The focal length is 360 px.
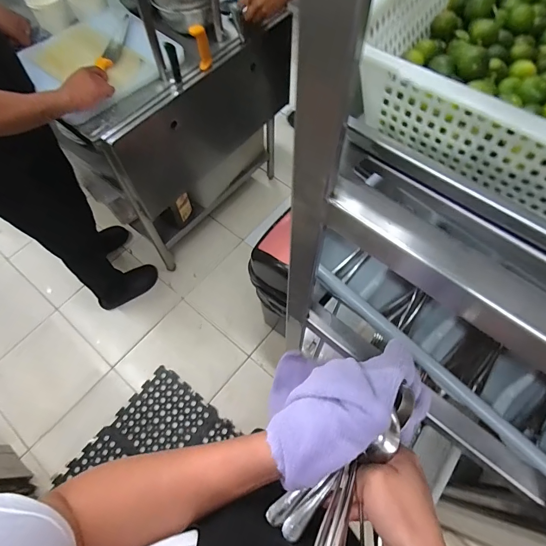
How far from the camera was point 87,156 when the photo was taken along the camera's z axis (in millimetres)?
1372

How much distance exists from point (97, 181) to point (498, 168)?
1517 millimetres

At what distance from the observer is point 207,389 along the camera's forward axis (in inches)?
56.74

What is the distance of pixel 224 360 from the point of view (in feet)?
4.881

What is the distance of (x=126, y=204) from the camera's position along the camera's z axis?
1457 mm

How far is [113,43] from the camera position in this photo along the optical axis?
1.004m

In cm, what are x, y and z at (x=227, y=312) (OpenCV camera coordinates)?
(-20.7, 17.9, 162.3)

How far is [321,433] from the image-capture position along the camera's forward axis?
1.147ft

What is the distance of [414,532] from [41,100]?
3.315ft

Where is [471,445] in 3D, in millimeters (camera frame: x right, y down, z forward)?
(294, 256, 533)

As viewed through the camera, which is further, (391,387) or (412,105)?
(391,387)

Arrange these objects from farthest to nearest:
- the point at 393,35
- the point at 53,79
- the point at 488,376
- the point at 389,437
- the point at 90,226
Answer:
the point at 90,226 > the point at 53,79 > the point at 488,376 > the point at 389,437 > the point at 393,35

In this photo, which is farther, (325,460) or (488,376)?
(488,376)

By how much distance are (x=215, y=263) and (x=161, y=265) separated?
247 mm

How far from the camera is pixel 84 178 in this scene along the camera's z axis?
1453mm

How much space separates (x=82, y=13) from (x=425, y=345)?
53.89 inches

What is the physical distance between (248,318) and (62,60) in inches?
44.81

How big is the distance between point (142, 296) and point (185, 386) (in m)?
0.459

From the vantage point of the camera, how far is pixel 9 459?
1299 mm

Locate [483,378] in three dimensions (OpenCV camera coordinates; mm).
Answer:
(327, 163, 557)

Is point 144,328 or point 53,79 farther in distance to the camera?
point 144,328

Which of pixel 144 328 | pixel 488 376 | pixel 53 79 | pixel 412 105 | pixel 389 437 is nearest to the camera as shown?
pixel 412 105

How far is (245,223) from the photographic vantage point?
1703mm
